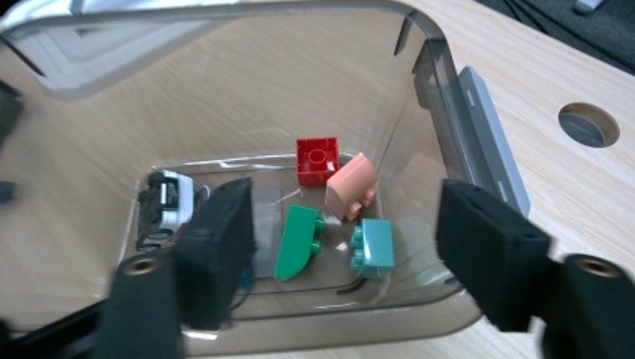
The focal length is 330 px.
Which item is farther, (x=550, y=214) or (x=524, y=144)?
(x=524, y=144)

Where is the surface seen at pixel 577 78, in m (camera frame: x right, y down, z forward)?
(0.254, -0.098, 0.315)

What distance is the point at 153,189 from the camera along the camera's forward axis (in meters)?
0.212

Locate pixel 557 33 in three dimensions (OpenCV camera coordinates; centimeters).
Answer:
(92.6, -56.0, 124.1)

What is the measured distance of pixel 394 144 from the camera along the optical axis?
0.702ft

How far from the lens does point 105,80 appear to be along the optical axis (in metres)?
0.202

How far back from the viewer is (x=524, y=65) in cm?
32.4

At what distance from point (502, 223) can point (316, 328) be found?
6.3 centimetres

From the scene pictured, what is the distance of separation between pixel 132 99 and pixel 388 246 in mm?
200

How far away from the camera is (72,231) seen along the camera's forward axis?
254 millimetres

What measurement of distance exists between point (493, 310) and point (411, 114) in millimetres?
128

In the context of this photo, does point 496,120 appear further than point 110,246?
No

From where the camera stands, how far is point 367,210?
0.254 m

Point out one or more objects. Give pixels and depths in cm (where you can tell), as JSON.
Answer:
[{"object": "clear bin", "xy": [441, 96]}, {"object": "teal brick", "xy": [372, 247], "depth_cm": 20.6}]

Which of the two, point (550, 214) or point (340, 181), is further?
point (550, 214)

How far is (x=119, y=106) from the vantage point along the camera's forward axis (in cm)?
22.5

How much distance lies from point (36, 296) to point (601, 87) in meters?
0.510

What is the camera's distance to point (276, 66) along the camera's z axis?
0.684ft
